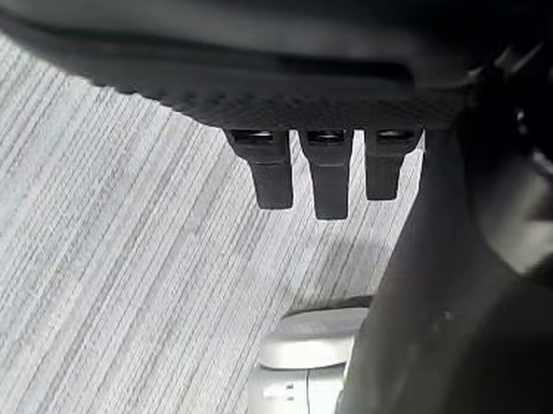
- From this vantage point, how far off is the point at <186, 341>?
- Maybe 65.9 centimetres.
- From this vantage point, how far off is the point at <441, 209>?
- Maybe 6.8 centimetres.
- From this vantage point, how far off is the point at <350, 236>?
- Maybe 67.4 centimetres.
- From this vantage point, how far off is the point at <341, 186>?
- Maybe 16.0 centimetres.
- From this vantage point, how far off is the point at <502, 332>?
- Maybe 6.1 centimetres.
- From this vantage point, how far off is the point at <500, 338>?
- Maybe 6.2 centimetres.
